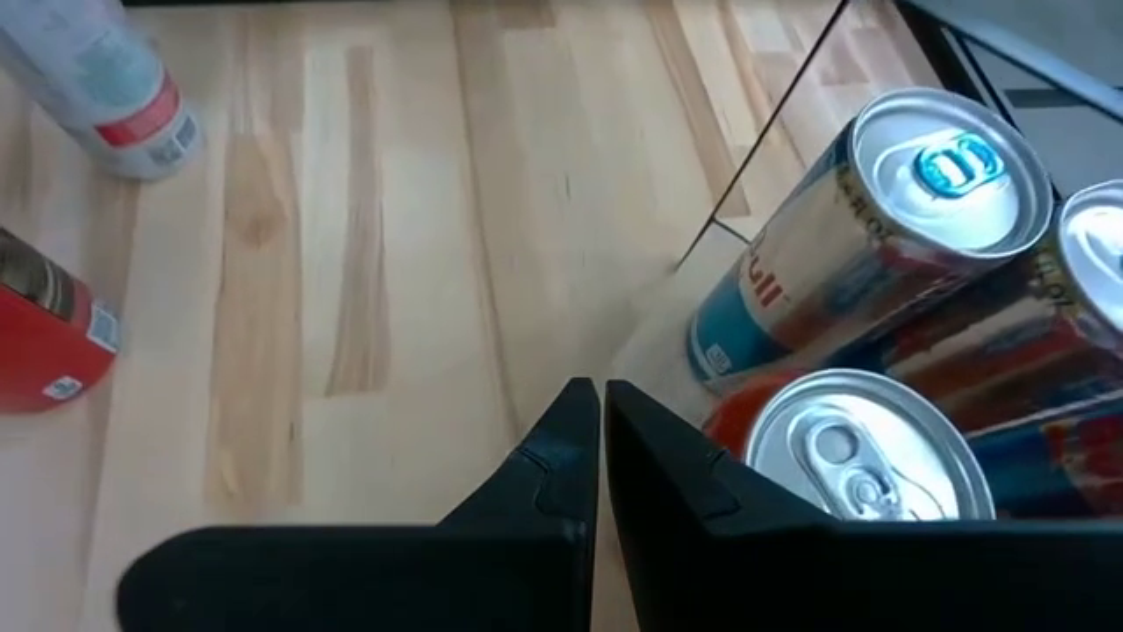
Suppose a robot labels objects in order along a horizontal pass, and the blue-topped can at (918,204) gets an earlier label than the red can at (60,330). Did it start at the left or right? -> right
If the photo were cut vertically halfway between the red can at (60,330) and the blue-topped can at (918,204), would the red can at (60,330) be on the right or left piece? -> left
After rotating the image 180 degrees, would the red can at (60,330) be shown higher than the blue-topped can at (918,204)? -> yes
